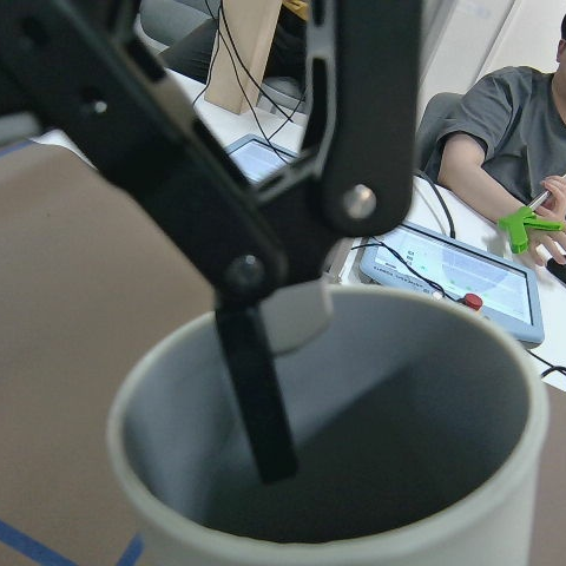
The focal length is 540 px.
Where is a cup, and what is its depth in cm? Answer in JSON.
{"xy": [418, 406], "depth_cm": 14.3}
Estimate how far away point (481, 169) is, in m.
1.244
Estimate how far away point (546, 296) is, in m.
0.988
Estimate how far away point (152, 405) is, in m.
0.119
